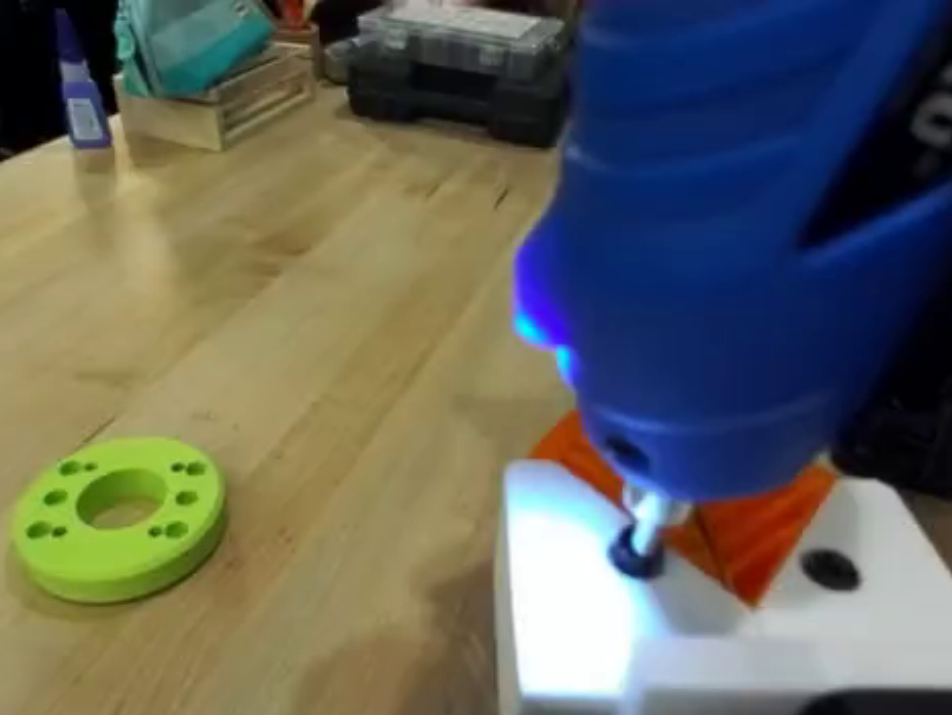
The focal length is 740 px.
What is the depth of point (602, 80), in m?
0.107
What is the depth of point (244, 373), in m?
0.453
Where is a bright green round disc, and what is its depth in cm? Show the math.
Location: (95, 562)
Endpoints: (13, 520), (222, 520)
Size in the image = 222 - 13 = 209 px
Physical size ≈ 8.8 cm
Depth = focal length · physical size / size in the image = 740 · 8.8 / 209 = 31.2 cm
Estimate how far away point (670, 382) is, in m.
0.119
